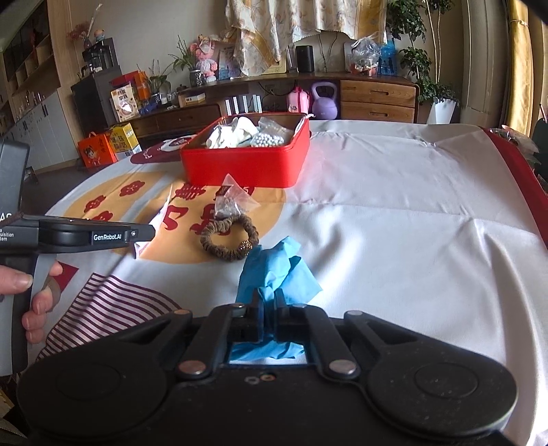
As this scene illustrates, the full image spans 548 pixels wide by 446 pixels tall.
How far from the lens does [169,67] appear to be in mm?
1748

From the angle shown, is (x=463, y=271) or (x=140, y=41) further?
(x=140, y=41)

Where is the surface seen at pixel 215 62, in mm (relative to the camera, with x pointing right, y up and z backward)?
(-421, 1339, -1645)

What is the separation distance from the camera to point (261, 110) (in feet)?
5.600

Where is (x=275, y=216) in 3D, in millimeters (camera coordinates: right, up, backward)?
(7, 20, -300)

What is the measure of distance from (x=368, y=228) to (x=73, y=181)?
8.673ft

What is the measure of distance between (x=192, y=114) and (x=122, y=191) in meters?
1.526

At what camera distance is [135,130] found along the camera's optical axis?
1883 mm

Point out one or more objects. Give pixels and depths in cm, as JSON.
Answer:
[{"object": "crumpled blue glove", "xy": [277, 268], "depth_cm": 14.1}]

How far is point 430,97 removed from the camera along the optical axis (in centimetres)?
118.9

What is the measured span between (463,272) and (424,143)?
1.136 ft

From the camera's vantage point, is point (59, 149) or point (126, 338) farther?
point (59, 149)

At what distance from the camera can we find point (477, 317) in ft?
0.536

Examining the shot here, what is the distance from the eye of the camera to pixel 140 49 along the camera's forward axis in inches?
64.86

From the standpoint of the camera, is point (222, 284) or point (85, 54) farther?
point (85, 54)

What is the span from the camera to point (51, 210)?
0.433 metres

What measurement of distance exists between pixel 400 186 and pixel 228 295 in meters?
0.278

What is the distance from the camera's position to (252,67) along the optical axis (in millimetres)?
1574
